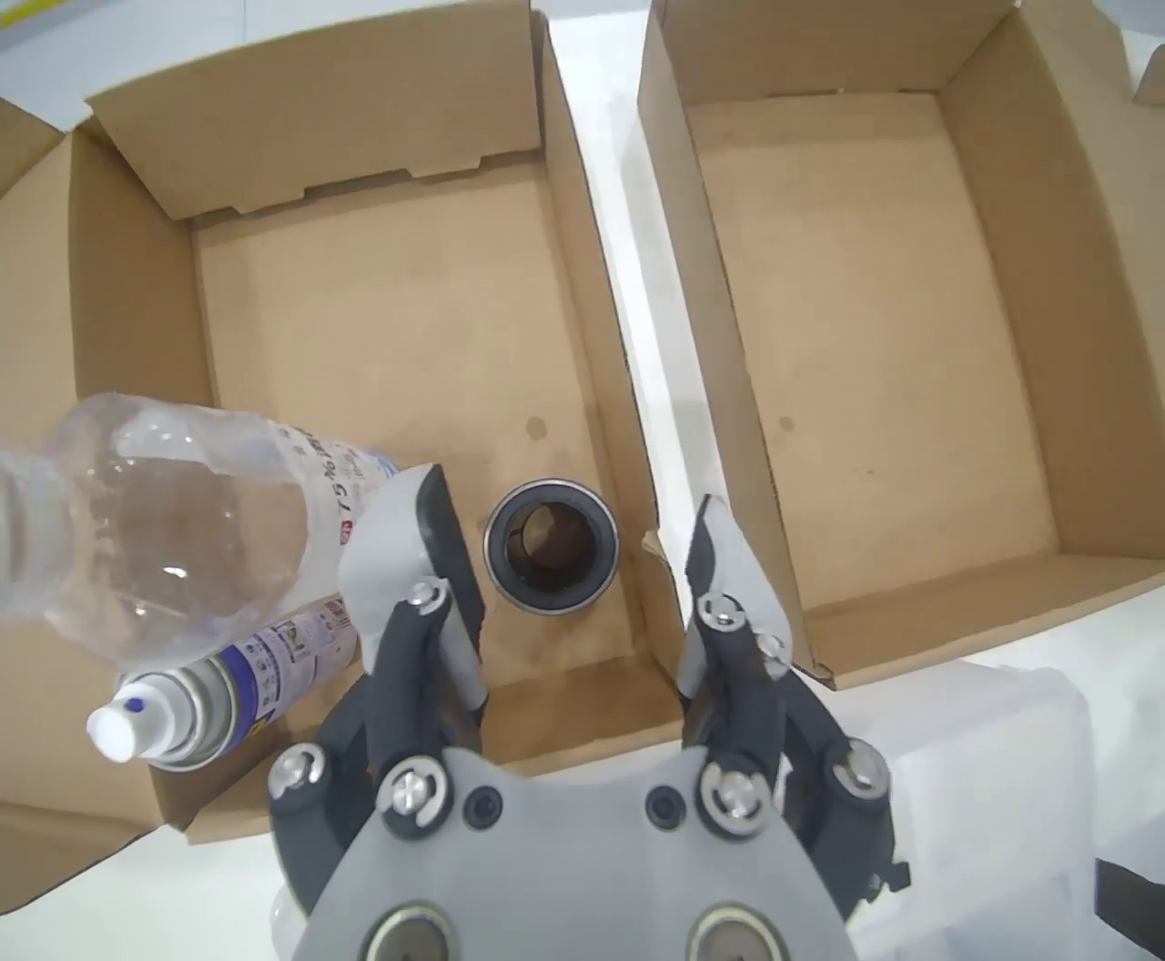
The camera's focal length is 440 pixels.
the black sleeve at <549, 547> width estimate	5.0cm
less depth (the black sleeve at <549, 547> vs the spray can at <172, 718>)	the spray can
